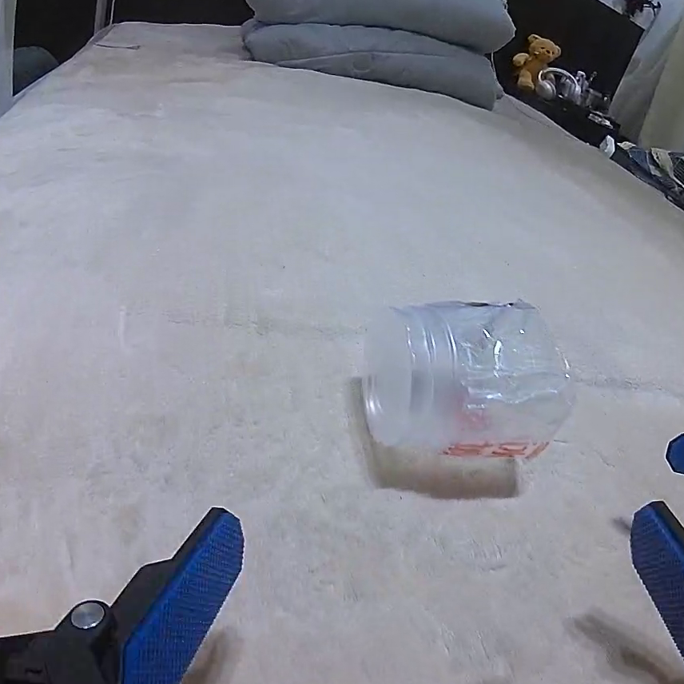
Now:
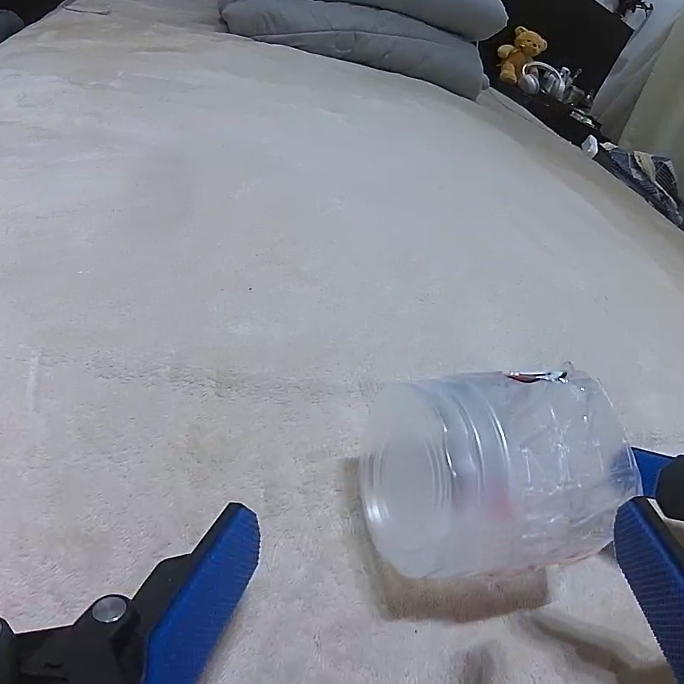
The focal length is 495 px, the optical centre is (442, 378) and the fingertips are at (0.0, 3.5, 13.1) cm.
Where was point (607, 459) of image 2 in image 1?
[539, 359]
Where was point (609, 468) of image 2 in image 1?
[540, 364]
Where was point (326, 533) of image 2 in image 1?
[335, 424]
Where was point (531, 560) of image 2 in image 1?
[482, 432]
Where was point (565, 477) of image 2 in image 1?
[500, 366]
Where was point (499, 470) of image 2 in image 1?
[449, 356]
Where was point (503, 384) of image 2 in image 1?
[457, 308]
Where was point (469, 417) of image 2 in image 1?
[429, 323]
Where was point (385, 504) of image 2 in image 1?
[378, 400]
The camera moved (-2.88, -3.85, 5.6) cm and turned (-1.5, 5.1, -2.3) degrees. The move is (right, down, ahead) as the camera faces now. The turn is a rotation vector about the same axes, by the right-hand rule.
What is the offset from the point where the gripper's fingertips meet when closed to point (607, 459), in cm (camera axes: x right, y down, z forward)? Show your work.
In image 1: (539, 359)
Lens distortion: small
Corrected for the turn = (539, 359) rotated by (1.5, -5.1, 2.3) degrees = (495, 349)
Shift in x = 495 - 607 = -112 px
Pixels from centre = 495 - 442 = 53 px
Depth = (focal length * move right - pixels from centre * move ahead) / shift = (495 * (-2.88) - 53 * 5.6) / (-112) = (-1425.6 - 296.8) / (-112) = -1722.4 / (-112) = 15.4 cm
Right of the camera: about 5.4 cm
Down from the camera: about 2.7 cm
From the fingertips = (right, down, depth) - fingertips = (5.4, 2.7, 15.4) - (0.0, 3.5, 13.1) = (5.4, -0.8, 2.3) cm
Between the fingers? no
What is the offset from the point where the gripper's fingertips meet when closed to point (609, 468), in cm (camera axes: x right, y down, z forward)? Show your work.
In image 1: (540, 364)
Lens distortion: small
Corrected for the turn = (540, 364) rotated by (1.5, -5.1, 2.3) degrees = (496, 354)
Shift in y = 354 - 468 = -114 px
Pixels from centre = 354 - 378 = -24 px
Depth = (focal length * move down - pixels from centre * move ahead) / shift = (495 * (-3.85) - (-24) * 5.6) / (-114) = (-1905.75 - (-134.4)) / (-114) = -1771.35 / (-114) = 15.5 cm
Right of the camera: about 5.6 cm
Down from the camera: about 3.0 cm
From the fingertips = (right, down, depth) - fingertips = (5.6, 3.0, 15.5) - (0.0, 3.5, 13.1) = (5.6, -0.5, 2.4) cm
Between the fingers? no
